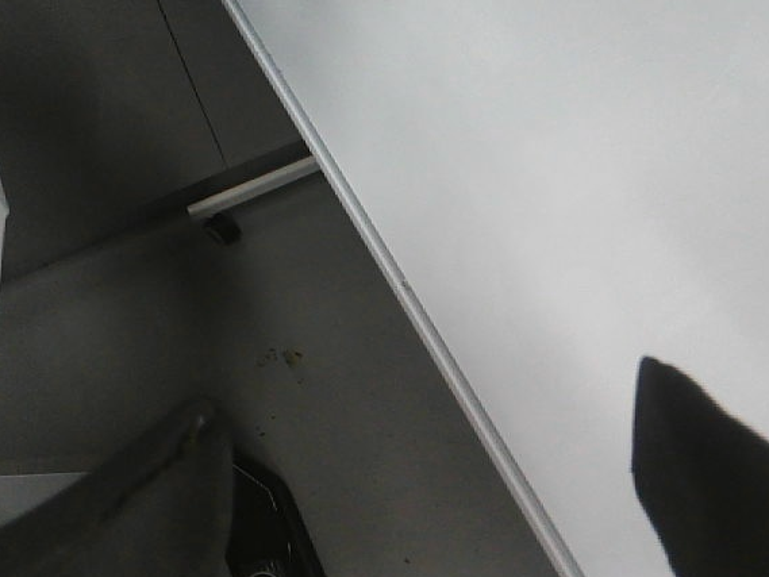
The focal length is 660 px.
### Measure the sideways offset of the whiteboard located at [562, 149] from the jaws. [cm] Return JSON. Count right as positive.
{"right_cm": 7.5}

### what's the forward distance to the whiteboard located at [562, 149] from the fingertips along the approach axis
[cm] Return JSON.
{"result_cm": 28.1}

